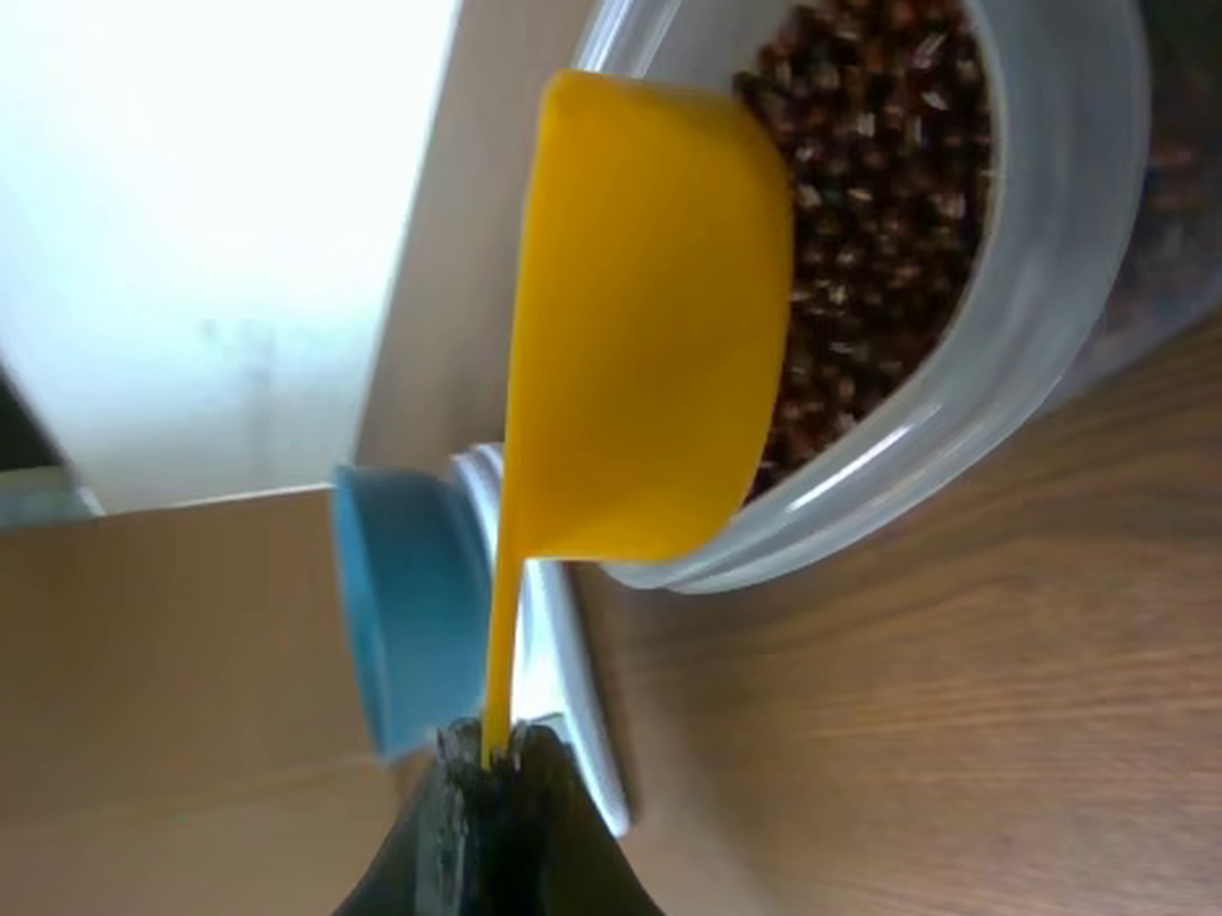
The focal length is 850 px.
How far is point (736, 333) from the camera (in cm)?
9.9
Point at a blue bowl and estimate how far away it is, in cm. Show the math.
Pixel: (406, 529)
Edge pixels: (401, 472), (434, 732)
Apparent size = √((434 − 401)² + (732 − 472)²) = 262 px
Physical size ≈ 13.6 cm
Distance = focal length × physical size / apparent size = 850 × 13.6 / 262 = 44.1 cm
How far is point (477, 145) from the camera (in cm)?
52.5
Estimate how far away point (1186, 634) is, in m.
0.15
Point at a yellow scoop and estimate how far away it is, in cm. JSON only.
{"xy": [658, 244], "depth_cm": 9.8}
